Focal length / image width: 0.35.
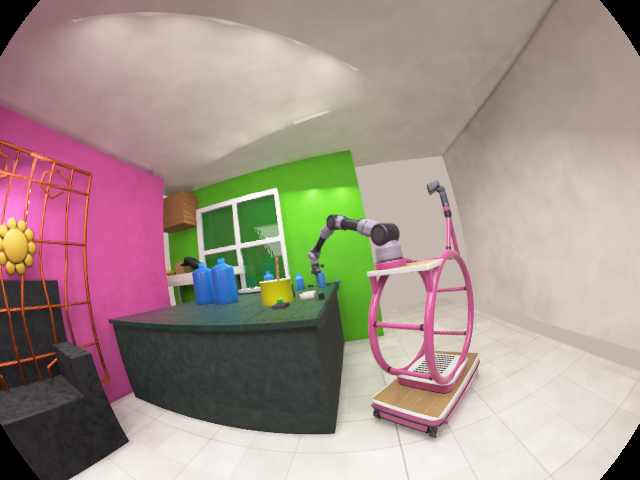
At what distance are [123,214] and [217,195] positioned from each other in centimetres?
155.6

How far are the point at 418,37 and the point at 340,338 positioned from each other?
9.614 ft

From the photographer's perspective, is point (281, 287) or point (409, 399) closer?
point (409, 399)

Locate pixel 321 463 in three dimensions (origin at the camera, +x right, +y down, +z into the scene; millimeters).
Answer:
(8, 1188, 754)

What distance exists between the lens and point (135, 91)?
1.033 meters

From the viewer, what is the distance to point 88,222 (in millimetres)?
1299

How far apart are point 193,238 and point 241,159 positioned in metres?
1.514

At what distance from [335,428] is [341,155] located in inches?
120.07

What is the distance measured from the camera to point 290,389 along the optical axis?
1.072m

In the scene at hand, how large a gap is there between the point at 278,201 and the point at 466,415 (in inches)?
118.35

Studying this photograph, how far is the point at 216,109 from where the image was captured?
5.352 feet

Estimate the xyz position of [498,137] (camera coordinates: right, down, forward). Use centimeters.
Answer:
(204.6, -117.5, 177.4)

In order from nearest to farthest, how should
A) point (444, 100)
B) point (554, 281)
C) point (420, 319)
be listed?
point (554, 281) → point (444, 100) → point (420, 319)

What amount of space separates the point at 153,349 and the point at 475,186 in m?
4.070

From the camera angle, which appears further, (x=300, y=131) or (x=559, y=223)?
(x=300, y=131)

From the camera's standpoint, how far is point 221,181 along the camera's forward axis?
10.422 ft

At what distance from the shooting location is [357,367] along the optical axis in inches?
75.78

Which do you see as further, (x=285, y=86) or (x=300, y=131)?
(x=300, y=131)

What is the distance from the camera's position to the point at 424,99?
1862 millimetres

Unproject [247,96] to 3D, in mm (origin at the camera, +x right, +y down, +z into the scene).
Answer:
(-630, -1246, 1581)

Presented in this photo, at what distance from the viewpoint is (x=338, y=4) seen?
0.811 m

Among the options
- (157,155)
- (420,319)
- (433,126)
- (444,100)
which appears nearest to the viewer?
(444,100)

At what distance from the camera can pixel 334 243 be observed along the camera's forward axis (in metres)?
2.858
